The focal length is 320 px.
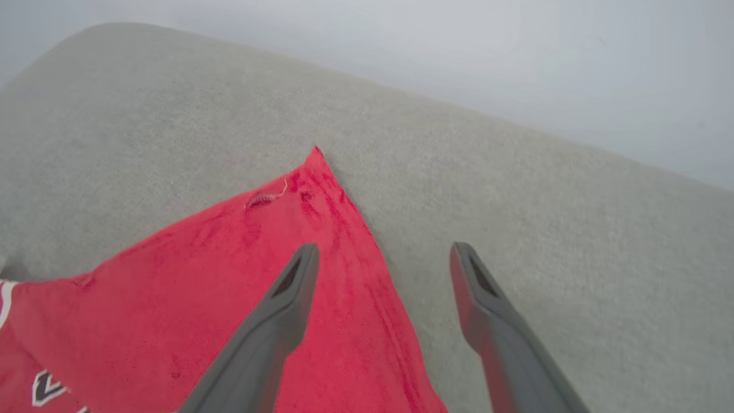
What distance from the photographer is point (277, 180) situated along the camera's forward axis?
0.285m

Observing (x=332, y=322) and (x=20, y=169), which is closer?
(x=332, y=322)

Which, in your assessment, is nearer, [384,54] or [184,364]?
[184,364]

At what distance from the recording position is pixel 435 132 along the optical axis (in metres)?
0.306

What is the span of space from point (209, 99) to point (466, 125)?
0.888 feet

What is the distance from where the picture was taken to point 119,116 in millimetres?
352

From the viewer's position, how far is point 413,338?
0.720 feet

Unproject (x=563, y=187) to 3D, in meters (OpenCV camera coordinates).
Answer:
(0.168, -0.016, 0.270)

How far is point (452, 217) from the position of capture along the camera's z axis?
0.259 meters

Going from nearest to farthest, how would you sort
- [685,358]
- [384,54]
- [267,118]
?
[685,358]
[267,118]
[384,54]

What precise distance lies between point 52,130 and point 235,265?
30.2 centimetres

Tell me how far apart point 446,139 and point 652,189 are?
0.182 metres

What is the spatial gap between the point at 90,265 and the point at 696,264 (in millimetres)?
484

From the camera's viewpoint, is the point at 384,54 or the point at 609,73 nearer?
the point at 609,73

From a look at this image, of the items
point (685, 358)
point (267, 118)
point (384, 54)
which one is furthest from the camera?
point (384, 54)

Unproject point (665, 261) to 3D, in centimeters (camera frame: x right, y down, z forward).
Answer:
(22.8, 4.2, 23.6)

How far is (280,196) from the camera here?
277mm

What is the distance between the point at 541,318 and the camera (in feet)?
0.724

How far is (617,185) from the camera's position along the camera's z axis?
0.887 ft

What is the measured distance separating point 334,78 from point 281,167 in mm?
127

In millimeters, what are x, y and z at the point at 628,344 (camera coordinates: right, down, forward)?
(175, 93, 210)

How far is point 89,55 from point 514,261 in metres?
0.574

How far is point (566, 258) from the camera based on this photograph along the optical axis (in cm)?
23.9
